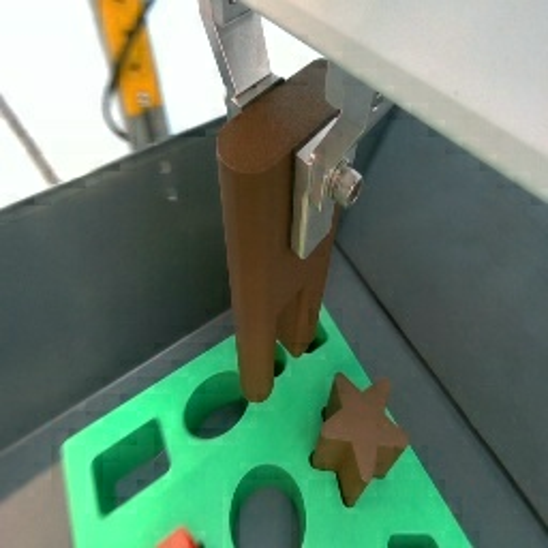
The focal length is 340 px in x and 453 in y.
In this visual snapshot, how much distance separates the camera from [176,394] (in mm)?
270

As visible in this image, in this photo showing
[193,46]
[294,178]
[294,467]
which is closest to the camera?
[294,178]

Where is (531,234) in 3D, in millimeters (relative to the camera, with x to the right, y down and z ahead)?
(228, -26, 285)

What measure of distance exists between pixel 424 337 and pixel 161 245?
26.6 centimetres

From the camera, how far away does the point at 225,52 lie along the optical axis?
0.121m

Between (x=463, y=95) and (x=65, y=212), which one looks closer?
(x=463, y=95)

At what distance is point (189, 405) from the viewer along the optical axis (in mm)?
273

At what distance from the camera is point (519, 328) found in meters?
0.286

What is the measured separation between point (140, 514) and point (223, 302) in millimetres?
173

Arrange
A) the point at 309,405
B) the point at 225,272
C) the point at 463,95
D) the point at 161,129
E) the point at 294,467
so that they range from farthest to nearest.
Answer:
the point at 225,272 > the point at 161,129 > the point at 309,405 > the point at 294,467 > the point at 463,95

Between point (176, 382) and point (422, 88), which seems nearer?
point (422, 88)

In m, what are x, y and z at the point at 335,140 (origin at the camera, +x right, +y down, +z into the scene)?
(0.023, -0.035, 0.115)

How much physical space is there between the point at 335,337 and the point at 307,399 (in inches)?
2.03

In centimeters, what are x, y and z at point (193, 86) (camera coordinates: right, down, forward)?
(-11.3, -21.5, 50.9)

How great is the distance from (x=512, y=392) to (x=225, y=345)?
249mm

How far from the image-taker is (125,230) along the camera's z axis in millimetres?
282

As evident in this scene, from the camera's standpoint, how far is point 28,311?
0.863 feet

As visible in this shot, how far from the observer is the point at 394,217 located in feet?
1.206

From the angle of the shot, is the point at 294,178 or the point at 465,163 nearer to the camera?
the point at 294,178

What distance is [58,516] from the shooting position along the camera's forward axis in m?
0.270

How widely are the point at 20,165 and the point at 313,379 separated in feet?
1.255

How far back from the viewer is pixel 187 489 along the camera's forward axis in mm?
236

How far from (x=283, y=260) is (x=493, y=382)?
253 mm
